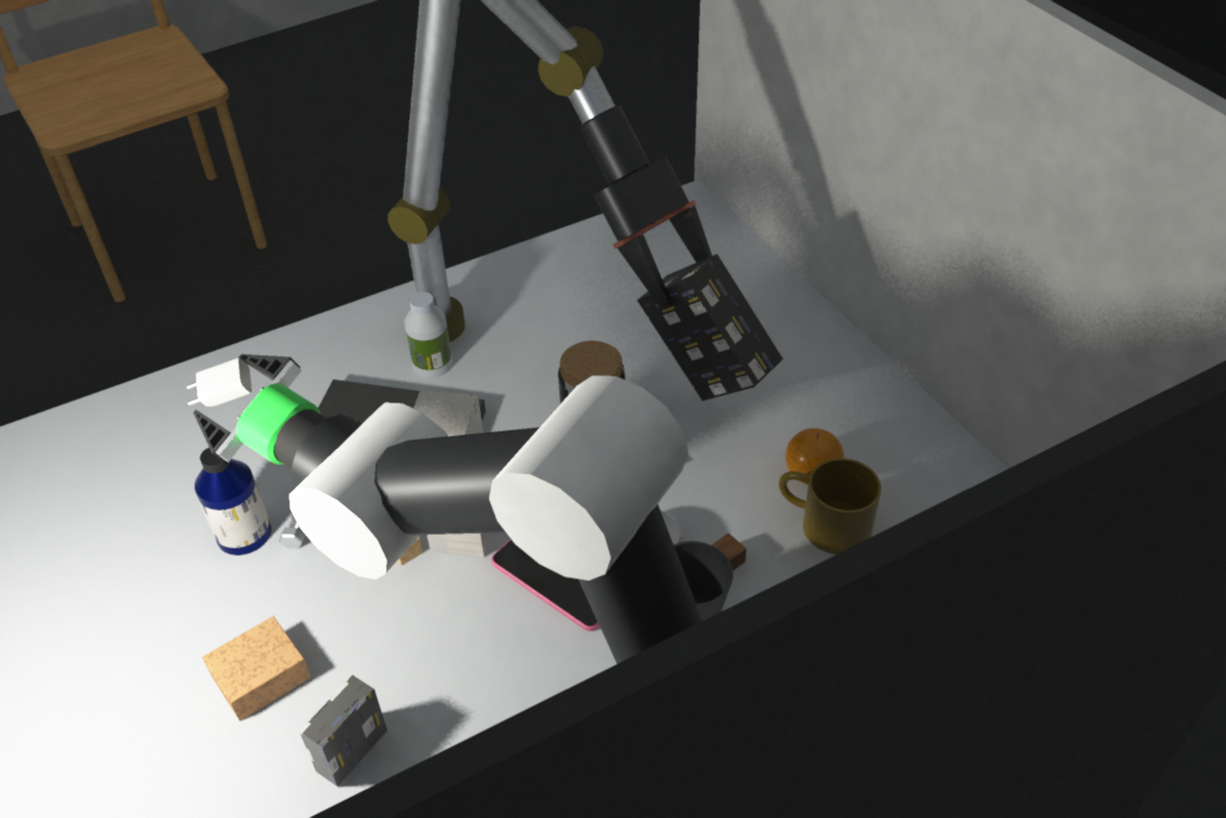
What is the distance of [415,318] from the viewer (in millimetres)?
1535

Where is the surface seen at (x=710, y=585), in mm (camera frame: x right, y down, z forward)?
(108, 196, 1319)

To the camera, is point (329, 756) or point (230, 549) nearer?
point (329, 756)

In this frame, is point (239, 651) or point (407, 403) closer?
point (239, 651)

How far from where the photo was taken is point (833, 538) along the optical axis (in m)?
1.357

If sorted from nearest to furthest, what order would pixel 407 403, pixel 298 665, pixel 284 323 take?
pixel 298 665 → pixel 407 403 → pixel 284 323

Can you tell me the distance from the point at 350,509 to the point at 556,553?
0.648 ft

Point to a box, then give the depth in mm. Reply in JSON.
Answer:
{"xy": [257, 668], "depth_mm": 1242}

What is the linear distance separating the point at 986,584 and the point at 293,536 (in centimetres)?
86.0

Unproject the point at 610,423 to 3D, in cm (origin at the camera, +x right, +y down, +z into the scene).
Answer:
(-0.2, 1.1, 88.0)

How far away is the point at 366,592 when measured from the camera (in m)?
1.353

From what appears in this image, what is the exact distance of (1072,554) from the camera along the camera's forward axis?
825 mm

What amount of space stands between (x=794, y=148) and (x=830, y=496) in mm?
501

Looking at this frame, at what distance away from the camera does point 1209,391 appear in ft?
2.550

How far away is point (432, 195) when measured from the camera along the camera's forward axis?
1480 millimetres

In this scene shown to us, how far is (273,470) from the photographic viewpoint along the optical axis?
1.485 m

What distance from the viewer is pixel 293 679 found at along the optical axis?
1258mm

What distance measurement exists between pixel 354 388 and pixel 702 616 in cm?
57.7
